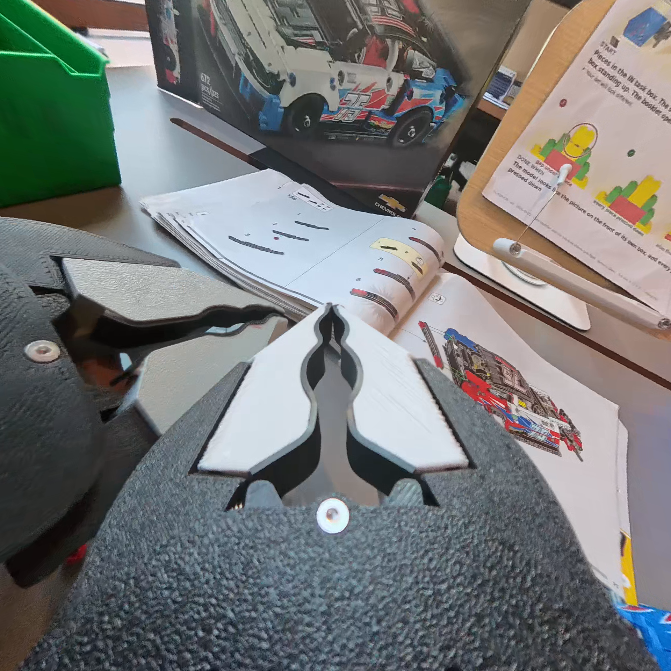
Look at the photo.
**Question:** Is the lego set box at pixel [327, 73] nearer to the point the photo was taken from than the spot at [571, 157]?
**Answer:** no

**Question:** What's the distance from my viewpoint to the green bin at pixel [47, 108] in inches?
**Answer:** 8.2 inches

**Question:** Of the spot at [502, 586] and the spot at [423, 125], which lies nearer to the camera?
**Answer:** the spot at [502, 586]

